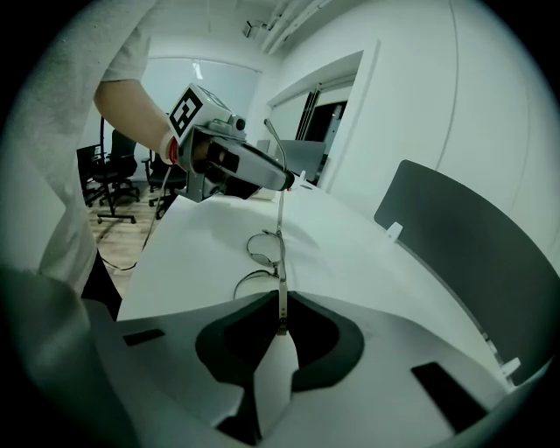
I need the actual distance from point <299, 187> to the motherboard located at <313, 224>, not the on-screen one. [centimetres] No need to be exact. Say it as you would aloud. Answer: not in this picture
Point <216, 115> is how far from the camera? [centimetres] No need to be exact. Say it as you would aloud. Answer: thirteen centimetres
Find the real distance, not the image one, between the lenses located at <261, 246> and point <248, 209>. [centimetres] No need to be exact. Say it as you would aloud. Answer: eleven centimetres
